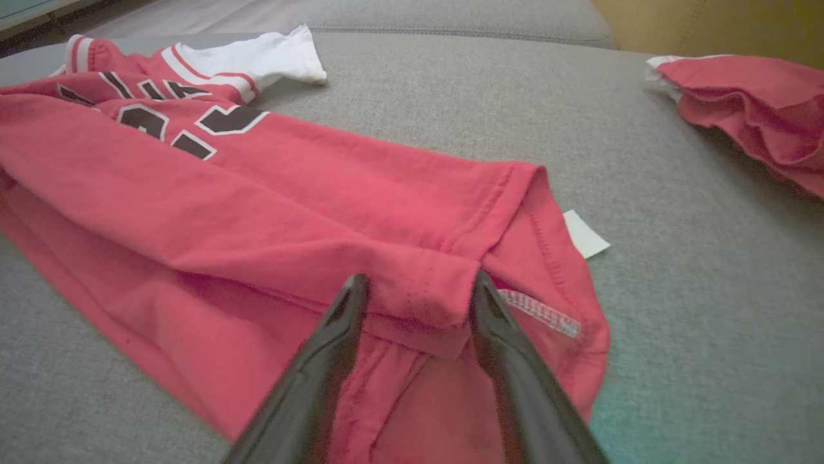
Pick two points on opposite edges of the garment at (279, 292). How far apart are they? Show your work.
Physical span ≈ 14.6 cm
Opposite edges: (227, 436), (339, 131)
Span in pixels = √((339 - 227)² + (436 - 131)²) = 325 px
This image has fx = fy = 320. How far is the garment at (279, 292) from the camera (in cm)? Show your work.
Distance from the camera = focal length × physical span / span in pixels = 320 × 14.6 / 325 = 14.4 cm
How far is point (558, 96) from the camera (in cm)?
21.8
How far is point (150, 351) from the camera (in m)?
0.119
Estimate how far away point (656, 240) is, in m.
0.144
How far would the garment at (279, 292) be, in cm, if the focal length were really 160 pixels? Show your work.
Distance from the camera = focal length × physical span / span in pixels = 160 × 14.6 / 325 = 7.2 cm
